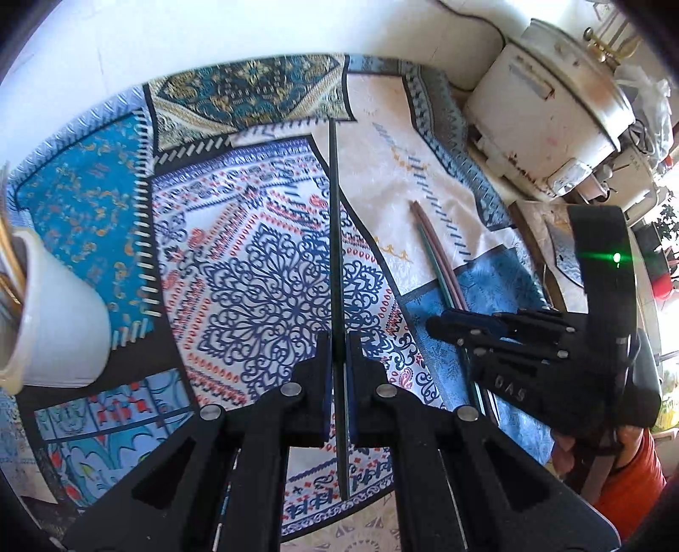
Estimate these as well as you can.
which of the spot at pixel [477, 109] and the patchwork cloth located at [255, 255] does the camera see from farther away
The spot at pixel [477, 109] is farther.

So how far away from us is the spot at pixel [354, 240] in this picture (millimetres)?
About 217mm from the camera.

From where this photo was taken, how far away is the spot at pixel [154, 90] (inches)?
That's 6.6in.

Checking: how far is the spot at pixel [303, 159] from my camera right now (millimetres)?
It's roughly 240mm from the lens.

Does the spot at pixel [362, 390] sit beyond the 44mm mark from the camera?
Yes

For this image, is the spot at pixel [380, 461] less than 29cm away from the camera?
Yes

